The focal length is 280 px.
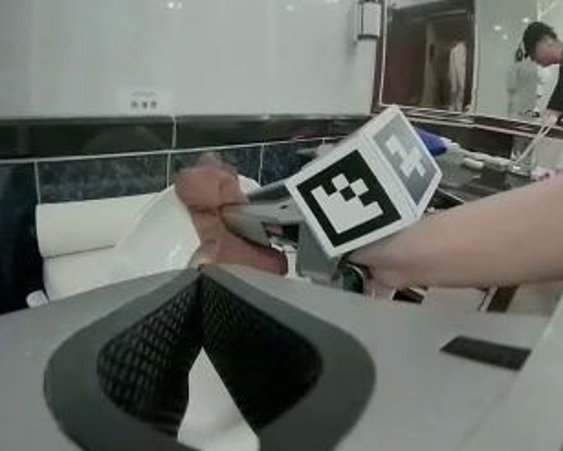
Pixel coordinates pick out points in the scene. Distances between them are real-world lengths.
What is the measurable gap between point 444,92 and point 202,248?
100.3 centimetres

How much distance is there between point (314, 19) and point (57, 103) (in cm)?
61.2

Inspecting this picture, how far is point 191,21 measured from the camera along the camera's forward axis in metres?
0.370

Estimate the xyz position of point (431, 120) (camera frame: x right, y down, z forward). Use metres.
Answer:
(0.532, -0.321, 0.904)

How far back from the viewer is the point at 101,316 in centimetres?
7.5

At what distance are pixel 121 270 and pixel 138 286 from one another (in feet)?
0.631

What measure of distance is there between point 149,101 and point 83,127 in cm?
12.0

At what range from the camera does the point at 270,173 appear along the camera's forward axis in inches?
26.38

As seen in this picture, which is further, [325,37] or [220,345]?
[325,37]

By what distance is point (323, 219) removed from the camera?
7.62 inches

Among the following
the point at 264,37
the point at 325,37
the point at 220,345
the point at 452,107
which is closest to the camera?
the point at 220,345

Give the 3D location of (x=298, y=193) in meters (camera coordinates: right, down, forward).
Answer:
(0.012, -0.021, 0.195)

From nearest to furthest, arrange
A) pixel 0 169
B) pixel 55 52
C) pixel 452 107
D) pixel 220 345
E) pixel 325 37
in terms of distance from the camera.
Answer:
pixel 220 345 → pixel 55 52 → pixel 0 169 → pixel 325 37 → pixel 452 107

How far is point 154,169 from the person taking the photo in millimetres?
454

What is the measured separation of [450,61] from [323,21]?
1.809 feet

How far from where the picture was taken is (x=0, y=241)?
31.6 cm

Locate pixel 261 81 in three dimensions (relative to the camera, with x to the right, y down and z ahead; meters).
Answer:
(-0.031, -0.300, 0.536)

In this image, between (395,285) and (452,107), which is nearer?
(395,285)

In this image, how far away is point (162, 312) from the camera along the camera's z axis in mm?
88

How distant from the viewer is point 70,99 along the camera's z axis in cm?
29.9

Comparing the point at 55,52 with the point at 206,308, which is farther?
the point at 55,52

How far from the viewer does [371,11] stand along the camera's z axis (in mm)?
636

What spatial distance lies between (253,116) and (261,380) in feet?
1.801
